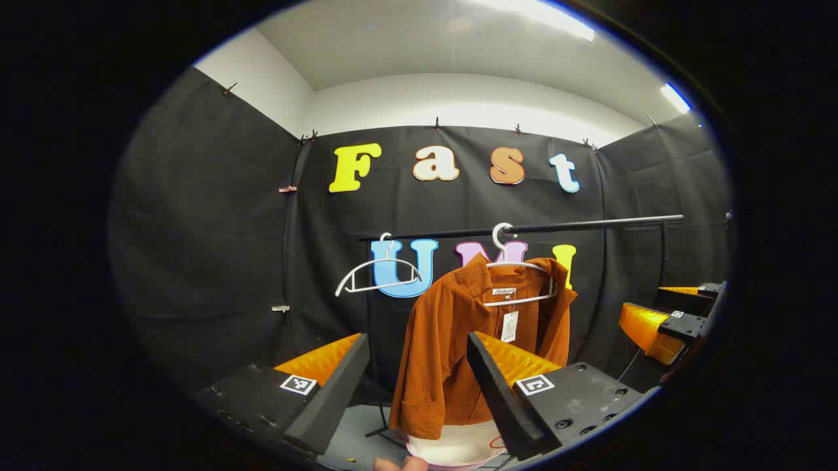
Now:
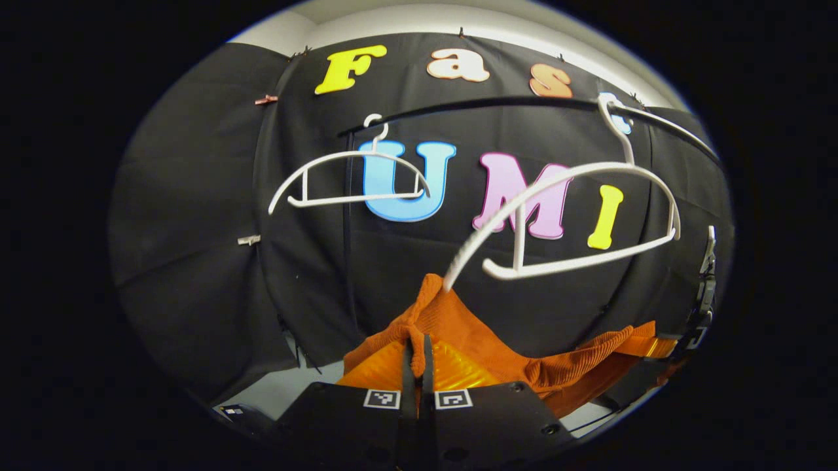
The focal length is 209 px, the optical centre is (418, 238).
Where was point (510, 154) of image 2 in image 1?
[476, 241]
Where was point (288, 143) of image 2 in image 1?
[312, 235]
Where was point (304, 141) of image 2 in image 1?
[324, 235]
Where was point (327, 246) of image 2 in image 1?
[346, 316]
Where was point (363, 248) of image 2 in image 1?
[376, 317]
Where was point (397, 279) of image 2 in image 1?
[402, 339]
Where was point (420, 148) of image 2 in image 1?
[413, 244]
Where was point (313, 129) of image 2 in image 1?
[332, 226]
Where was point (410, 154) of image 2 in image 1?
[406, 249]
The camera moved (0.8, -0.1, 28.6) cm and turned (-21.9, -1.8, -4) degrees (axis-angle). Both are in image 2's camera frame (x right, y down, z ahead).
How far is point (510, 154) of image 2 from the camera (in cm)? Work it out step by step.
Same point in image 1: (476, 241)
Lens distortion: too large to triangulate
Estimated depth ≈ 60.6 cm
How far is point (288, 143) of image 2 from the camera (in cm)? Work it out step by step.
Same point in image 1: (312, 235)
Lens distortion: too large to triangulate
Estimated depth ≈ 63.7 cm
